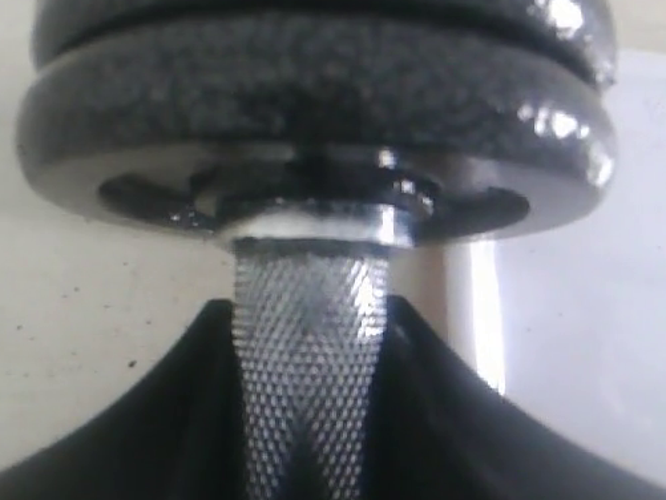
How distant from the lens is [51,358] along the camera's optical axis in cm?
14.2

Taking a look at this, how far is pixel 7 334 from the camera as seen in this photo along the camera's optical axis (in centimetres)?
13.9

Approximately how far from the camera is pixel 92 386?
144mm

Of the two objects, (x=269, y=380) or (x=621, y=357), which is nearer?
(x=269, y=380)

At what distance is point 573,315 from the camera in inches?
7.46

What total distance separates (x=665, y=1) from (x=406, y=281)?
5.15 inches

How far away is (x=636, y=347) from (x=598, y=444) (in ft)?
0.098

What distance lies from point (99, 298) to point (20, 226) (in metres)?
0.023

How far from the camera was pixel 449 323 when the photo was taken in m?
0.177

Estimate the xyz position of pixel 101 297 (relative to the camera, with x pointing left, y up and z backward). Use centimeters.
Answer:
(5.2, -1.0, -14.6)

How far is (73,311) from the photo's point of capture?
14.4cm

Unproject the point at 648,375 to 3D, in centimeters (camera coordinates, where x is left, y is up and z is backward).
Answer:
(-8.9, -3.5, -19.4)

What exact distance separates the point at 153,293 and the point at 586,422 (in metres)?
0.121

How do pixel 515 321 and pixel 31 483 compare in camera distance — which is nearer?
pixel 31 483

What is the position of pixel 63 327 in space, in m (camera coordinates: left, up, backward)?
(0.059, -0.017, -0.143)

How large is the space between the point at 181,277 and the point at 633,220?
0.444ft

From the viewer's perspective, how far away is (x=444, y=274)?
179 mm

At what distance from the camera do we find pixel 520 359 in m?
0.182

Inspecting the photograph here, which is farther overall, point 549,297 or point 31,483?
point 549,297

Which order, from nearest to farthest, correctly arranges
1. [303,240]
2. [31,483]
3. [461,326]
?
[31,483] < [303,240] < [461,326]

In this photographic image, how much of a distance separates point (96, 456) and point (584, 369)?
0.150 m

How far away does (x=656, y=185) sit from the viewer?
203mm

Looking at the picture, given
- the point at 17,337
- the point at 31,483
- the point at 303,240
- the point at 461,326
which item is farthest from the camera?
the point at 461,326
